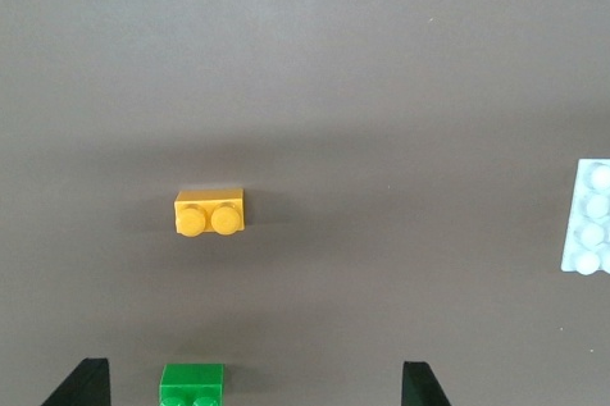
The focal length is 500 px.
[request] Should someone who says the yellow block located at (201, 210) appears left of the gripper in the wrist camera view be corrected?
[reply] No.
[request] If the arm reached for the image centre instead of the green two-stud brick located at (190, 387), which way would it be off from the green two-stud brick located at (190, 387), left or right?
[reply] Right.
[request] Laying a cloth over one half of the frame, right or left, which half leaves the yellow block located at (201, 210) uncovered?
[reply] Right.
